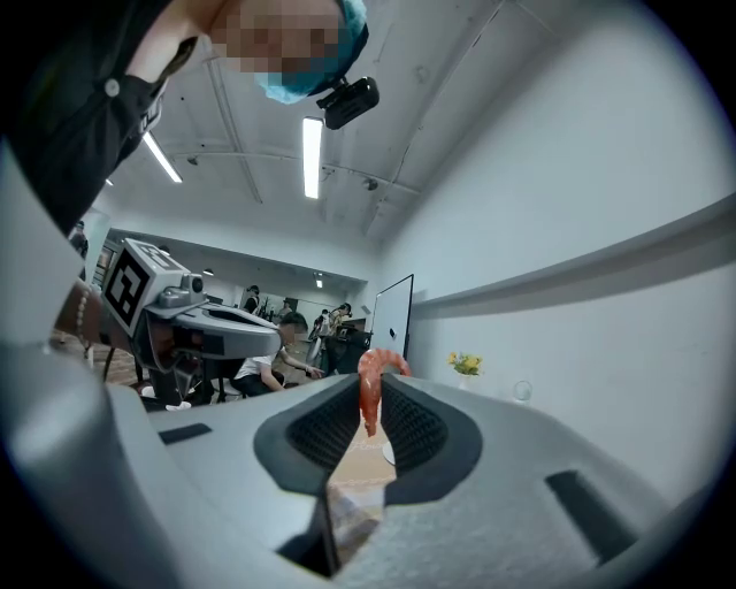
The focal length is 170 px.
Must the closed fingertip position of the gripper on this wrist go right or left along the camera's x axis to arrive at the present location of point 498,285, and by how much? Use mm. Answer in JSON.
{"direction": "right", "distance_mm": 800}

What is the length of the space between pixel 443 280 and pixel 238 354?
1.497 metres

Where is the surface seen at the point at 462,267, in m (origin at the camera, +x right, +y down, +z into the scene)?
(0.696, -0.182, 1.201)

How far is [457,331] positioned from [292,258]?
3105mm

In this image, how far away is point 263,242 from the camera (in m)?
3.135

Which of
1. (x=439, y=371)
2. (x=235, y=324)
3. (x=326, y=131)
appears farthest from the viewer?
(x=326, y=131)

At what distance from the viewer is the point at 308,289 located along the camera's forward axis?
5.054m

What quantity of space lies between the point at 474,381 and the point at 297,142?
10.976 feet

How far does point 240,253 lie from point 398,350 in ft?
11.369

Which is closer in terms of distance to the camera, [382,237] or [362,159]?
[362,159]

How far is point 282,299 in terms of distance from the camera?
4.822 meters

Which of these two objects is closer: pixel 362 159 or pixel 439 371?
pixel 439 371

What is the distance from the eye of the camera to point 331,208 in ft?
10.038

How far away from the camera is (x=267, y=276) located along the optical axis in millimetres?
4802

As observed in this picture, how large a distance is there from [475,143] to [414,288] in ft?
5.187

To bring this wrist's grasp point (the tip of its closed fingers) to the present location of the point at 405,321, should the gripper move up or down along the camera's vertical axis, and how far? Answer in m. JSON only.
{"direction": "down", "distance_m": 0.226}

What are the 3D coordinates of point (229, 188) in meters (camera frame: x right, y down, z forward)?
(-3.082, -2.283, 2.864)

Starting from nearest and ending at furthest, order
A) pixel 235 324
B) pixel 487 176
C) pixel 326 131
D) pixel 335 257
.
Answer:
pixel 235 324
pixel 487 176
pixel 326 131
pixel 335 257

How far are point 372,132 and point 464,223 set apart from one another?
5.181 feet

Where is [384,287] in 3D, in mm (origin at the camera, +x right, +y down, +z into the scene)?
(257, -82, 2952)

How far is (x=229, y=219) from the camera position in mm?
2997

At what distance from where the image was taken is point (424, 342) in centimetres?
175.1

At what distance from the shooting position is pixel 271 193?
2.991 meters

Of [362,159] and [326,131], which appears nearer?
[326,131]

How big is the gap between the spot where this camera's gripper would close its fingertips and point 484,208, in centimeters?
140.5

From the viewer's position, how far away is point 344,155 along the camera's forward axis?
6.543 feet

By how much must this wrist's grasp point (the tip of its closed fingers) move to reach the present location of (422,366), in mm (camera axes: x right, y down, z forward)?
(560, 727, 1585)
